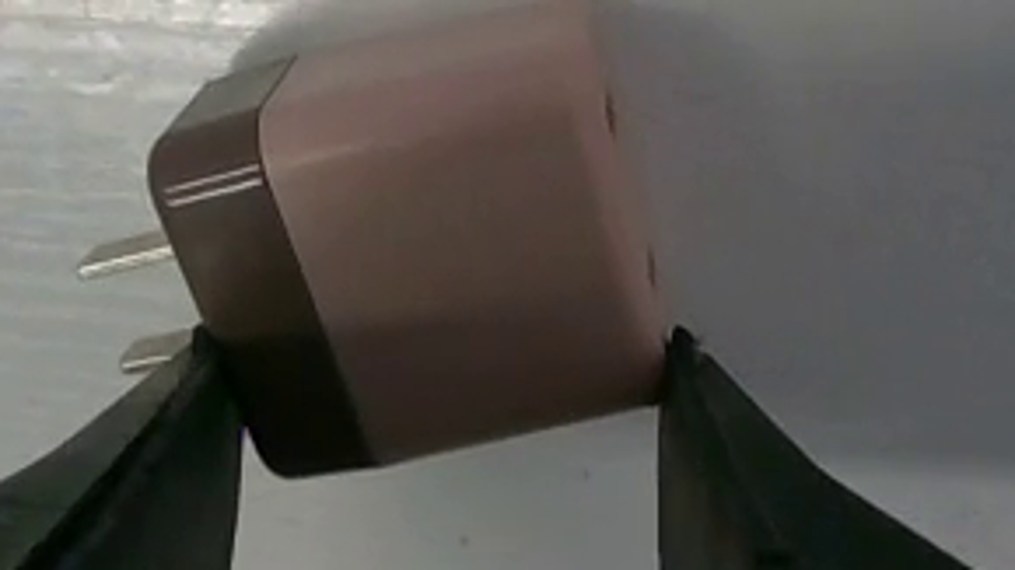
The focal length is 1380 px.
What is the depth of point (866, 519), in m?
0.097
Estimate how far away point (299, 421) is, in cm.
14.1
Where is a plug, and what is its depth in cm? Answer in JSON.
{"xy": [404, 218], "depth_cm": 13.2}
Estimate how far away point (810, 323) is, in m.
0.161
